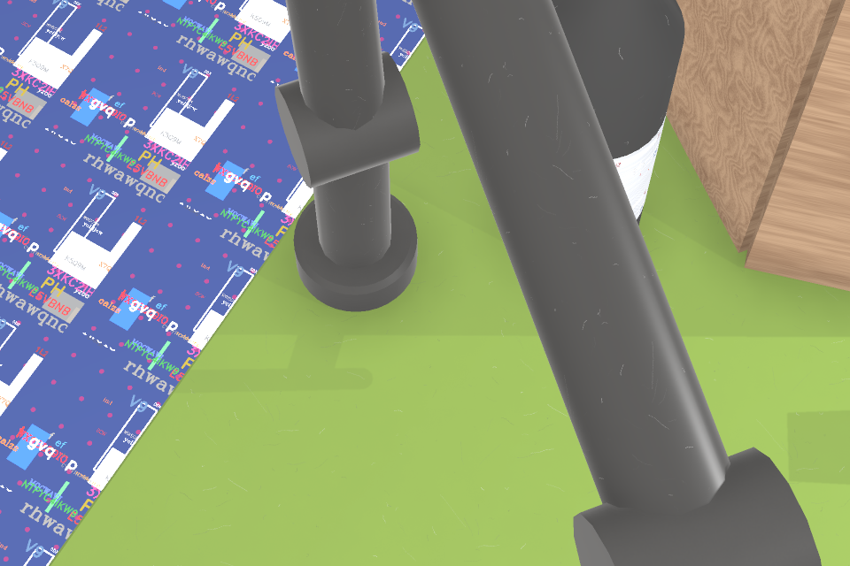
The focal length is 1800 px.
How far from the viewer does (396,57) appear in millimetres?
2007

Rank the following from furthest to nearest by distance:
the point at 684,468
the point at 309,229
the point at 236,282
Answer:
the point at 236,282, the point at 309,229, the point at 684,468

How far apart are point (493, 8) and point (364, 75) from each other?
362 millimetres

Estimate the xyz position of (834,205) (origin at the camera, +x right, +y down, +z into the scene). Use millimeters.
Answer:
(253, -48, 1111)

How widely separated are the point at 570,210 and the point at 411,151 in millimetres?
433

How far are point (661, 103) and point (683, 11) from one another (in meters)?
0.140

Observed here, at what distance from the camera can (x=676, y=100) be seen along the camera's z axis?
1.234 metres

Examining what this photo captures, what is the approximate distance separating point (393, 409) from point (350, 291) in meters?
0.082

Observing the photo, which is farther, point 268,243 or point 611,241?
point 268,243

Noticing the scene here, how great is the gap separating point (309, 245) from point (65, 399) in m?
0.724

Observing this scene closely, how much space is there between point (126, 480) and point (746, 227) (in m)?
0.438

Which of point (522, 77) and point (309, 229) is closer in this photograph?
point (522, 77)

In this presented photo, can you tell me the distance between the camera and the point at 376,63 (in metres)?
0.990

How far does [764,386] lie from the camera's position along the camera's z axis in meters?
1.179

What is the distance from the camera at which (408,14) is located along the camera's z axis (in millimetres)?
2031

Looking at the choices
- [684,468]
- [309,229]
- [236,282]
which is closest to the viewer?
[684,468]

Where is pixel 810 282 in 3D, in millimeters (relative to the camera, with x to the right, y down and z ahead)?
(260, 0, 1211)

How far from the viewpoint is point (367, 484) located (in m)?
1.149

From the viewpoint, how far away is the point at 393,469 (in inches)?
45.42

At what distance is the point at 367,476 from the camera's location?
45.34 inches

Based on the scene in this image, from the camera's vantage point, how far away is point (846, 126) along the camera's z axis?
102.9cm

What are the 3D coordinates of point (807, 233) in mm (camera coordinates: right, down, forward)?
(245, -32, 1150)
